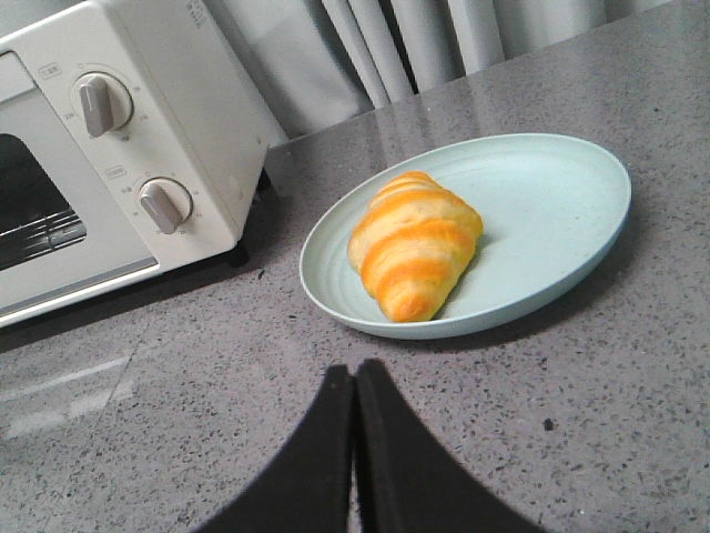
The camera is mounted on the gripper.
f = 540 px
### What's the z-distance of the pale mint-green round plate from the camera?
roughly 34.9 centimeters

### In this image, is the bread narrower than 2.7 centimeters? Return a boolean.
false

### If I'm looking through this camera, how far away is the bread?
roughly 30.0 centimeters

